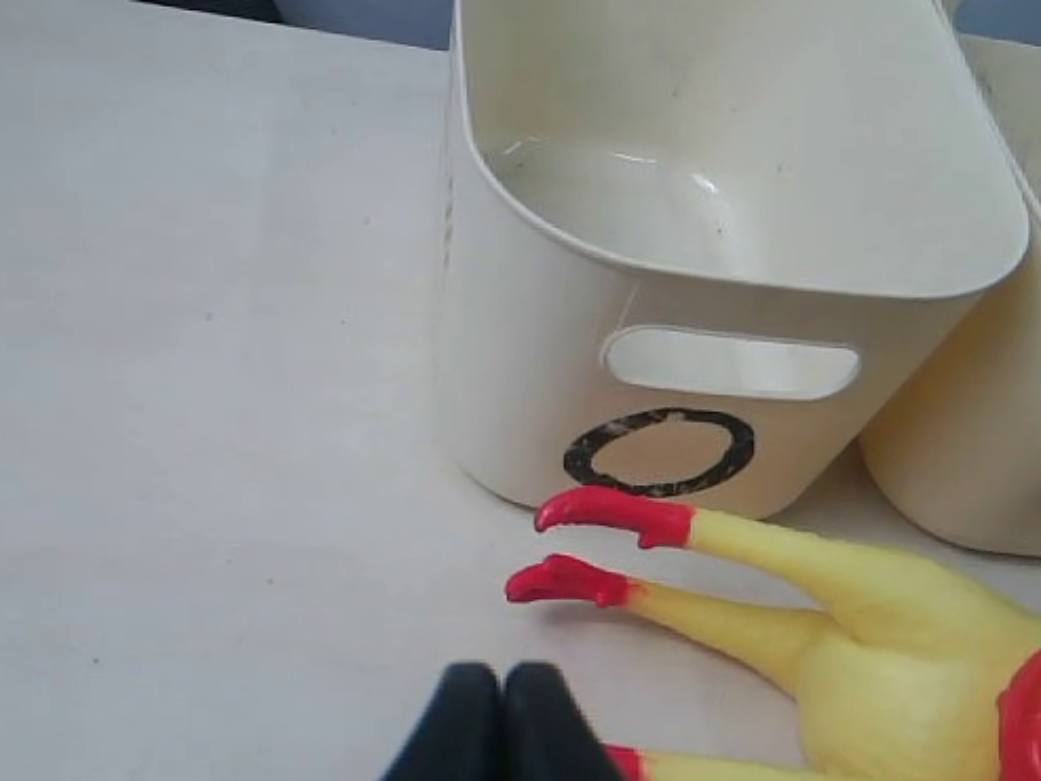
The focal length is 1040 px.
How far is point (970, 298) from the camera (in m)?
0.303
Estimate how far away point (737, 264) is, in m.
0.499
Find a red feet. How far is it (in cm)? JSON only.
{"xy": [592, 505], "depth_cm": 31.3}
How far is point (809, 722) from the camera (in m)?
0.328
